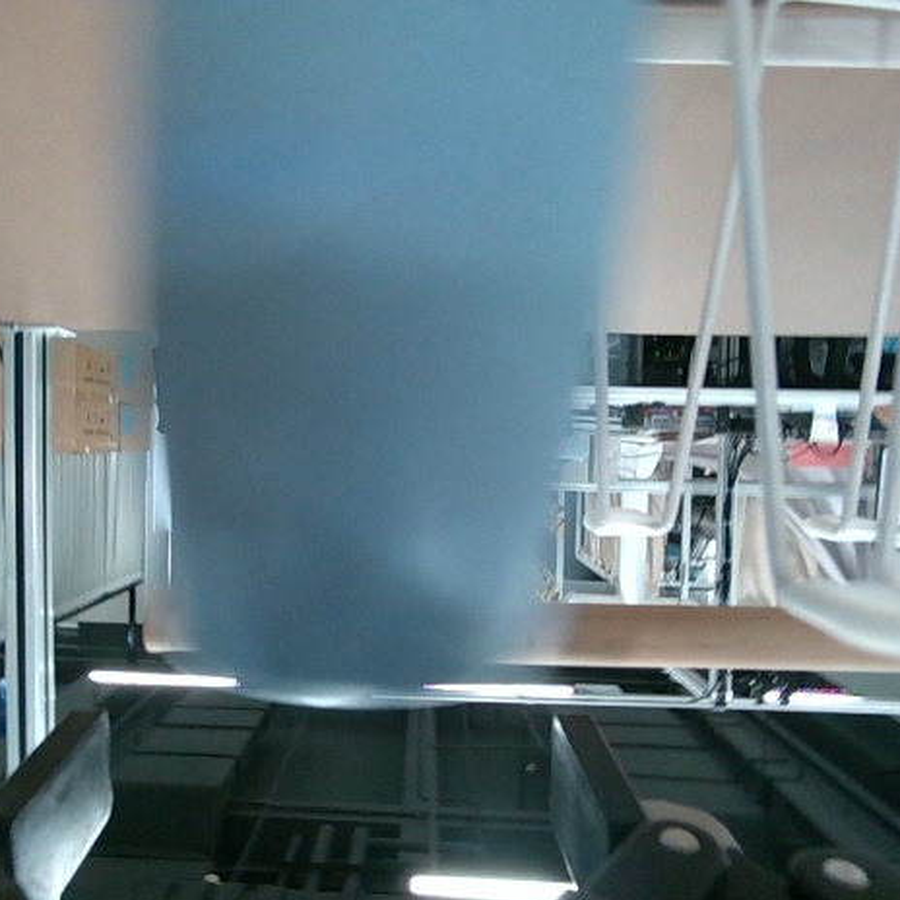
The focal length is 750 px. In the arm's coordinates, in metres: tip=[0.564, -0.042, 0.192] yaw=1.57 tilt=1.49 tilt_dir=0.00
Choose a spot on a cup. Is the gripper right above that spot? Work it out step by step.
Cup: pixel (373, 371)
Spot straight below the gripper: above the picture
Gap right in the picture ≈ 0.006 m
Gap up in the picture ≈ 0.039 m, ignoring height (the point only appears below the landing spot because of the viewpoint)
Picture right, in the arm's axes = (cos(yaw), sin(yaw)) = (cos(1.57), sin(1.57)) = (0.001, 1.000)
Picture up, in the arm's axes = (-sin(yaw), cos(yaw)) = (-1.000, 0.001)
Move = gap right * picture right + gap up * picture up = 0.006 * (0.001, 1.000) + 0.039 * (-1.000, 0.001) = (-0.039, 0.006) m
Goal = tip + move = (0.564, -0.042) + (-0.039, 0.006) = (0.525, -0.036) m
Distance to move = sqrt((-0.039)^2 + 0.006^2) = 0.039 m
Lined up (within 0.02 m)? 0.039 >= 0.02, so no
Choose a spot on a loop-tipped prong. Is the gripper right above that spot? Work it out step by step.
Loop-tipped prong: pixel (877, 611)
Spot straight below the gripper: above the picture
Gap right in the picture ≈ 0.089 m
Gap up in the picture ≈ 0.043 m, ignoring height (the point only appears below the landing spot because of the viewpoint)
Picture right, in the arm's axes = (cos(yaw), sin(yaw)) = (cos(1.57), sin(1.57)) = (0.001, 1.000)
Picture up, in the arm's axes = (-sin(yaw), cos(yaw)) = (-1.000, 0.001)
Move = gap right * picture right + gap up * picture up = 0.089 * (0.001, 1.000) + 0.043 * (-1.000, 0.001) = (-0.043, 0.089) m
Goal = tip + move = (0.564, -0.042) + (-0.043, 0.089) = (0.521, 0.047) m
Distance to move = sqrt((-0.043)^2 + 0.089^2) = 0.099 m
Lined up (within 0.02 m)? 0.099 >= 0.02, so no
